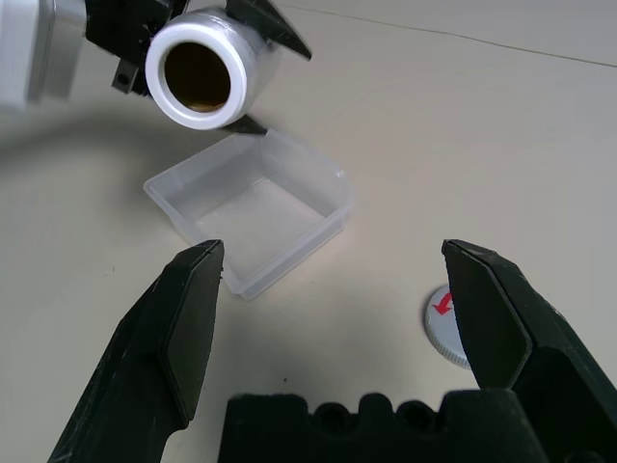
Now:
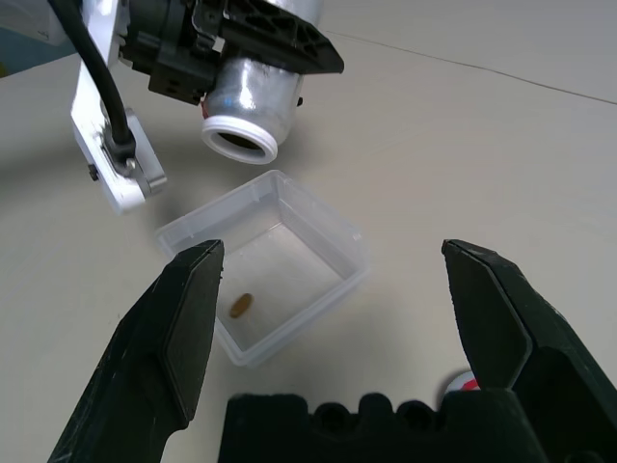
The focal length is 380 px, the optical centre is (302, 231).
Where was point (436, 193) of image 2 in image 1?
[416, 135]
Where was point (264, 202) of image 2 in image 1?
[247, 154]
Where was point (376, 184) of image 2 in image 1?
[357, 131]
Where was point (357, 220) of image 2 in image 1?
[339, 166]
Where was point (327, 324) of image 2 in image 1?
[313, 263]
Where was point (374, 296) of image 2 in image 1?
[358, 234]
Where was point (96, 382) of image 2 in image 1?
on the gripper
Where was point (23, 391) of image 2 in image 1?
out of view
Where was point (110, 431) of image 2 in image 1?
on the gripper
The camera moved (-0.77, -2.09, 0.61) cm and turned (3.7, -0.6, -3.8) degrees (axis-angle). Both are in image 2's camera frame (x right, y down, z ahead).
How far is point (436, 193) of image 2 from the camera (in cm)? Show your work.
Same point in image 1: (416, 135)
Lens distortion: small
With the camera's turn undone = (416, 135) rotated by (-3.7, 0.6, 3.8) degrees = (424, 168)
Parallax in y = 168 - 193 = -25 px
Pixels from centre = 168 - 231 = -63 px
Depth = (focal length * move down - pixels from centre * move ahead) / parallax = (380 * (-2.09) - (-63) * 0.61) / (-25) = (-794.2 - (-38.43)) / (-25) = -755.77 / (-25) = 30.2 cm
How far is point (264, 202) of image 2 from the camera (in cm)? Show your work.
Same point in image 1: (247, 154)
Lens distortion: small
With the camera's turn undone = (247, 154) rotated by (-3.7, 0.6, 3.8) degrees = (256, 176)
Parallax in y = 176 - 202 = -26 px
Pixels from centre = 176 - 231 = -55 px
Depth = (focal length * move down - pixels from centre * move ahead) / parallax = (380 * (-2.09) - (-55) * 0.61) / (-26) = (-794.2 - (-33.55)) / (-26) = -760.65 / (-26) = 29.3 cm
